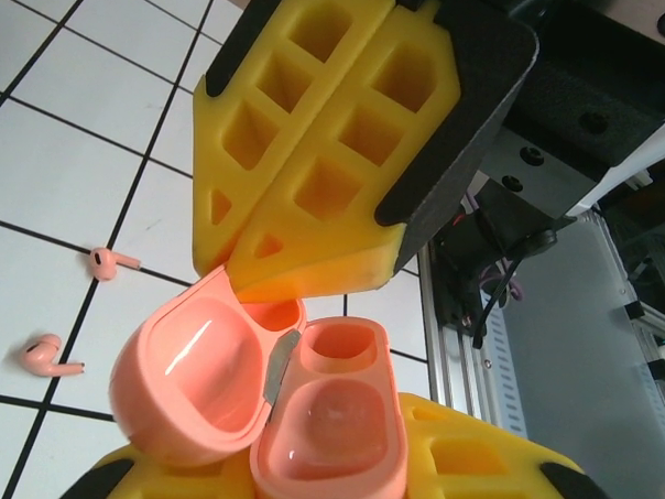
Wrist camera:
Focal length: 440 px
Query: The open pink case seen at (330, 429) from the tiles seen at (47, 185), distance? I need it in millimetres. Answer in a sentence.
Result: From the open pink case seen at (330, 429) to the tiles seen at (47, 185) it is 307 millimeters.
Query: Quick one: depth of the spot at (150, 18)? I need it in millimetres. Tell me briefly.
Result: The spot at (150, 18) sits 435 millimeters from the camera.
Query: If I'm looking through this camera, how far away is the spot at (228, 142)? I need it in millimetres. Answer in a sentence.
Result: The spot at (228, 142) has a depth from the camera of 88 millimeters.
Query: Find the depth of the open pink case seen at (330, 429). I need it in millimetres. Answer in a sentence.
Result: The open pink case seen at (330, 429) appears at a camera distance of 69 millimeters.
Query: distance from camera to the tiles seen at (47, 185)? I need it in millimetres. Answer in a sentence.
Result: Looking through the camera, the tiles seen at (47, 185) are about 295 millimeters away.
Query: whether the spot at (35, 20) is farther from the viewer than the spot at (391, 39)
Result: Yes
